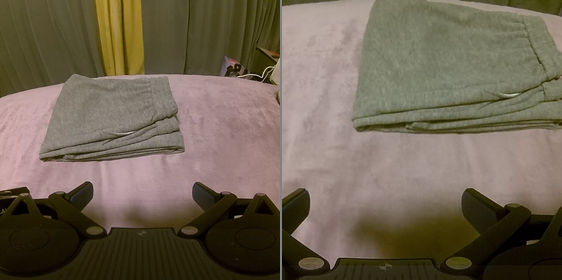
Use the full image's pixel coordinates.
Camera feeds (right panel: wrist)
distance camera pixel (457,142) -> 37.4 centimetres
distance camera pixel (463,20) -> 42.5 centimetres
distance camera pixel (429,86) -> 34.9 centimetres
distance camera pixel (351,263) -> 6.0 centimetres
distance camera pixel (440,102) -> 33.7 centimetres
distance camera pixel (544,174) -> 35.4 centimetres
